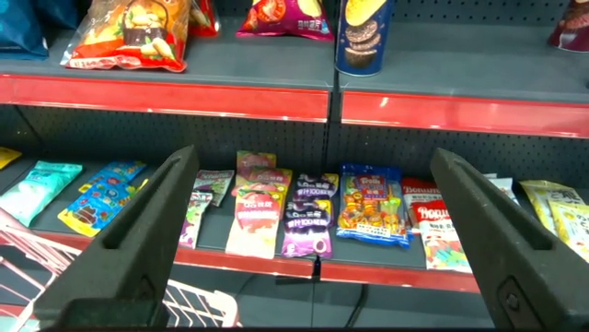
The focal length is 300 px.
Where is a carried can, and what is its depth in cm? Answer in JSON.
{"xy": [364, 14], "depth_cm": 35.3}
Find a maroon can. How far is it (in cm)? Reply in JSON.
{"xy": [569, 38], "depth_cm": 47.7}
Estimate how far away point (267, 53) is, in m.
0.457
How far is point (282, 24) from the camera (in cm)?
49.9
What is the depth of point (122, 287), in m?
0.067
